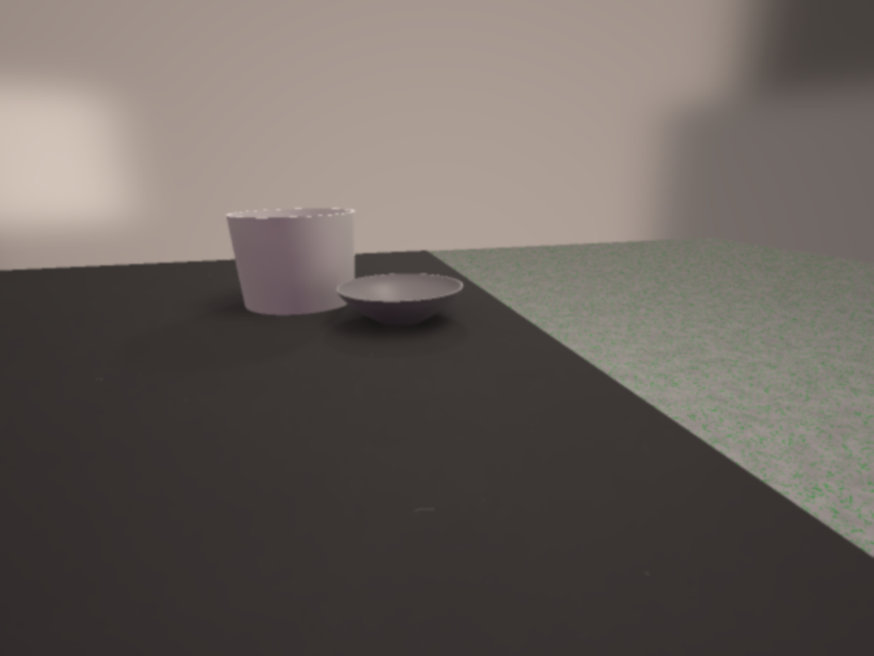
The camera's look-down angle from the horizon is 17°.
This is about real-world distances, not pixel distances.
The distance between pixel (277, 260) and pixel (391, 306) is 13.7 cm.
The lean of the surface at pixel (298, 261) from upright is 4°.
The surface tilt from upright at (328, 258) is 4°.
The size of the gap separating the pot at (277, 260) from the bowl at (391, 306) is 2.1 cm.
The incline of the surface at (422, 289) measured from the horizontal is 43°.
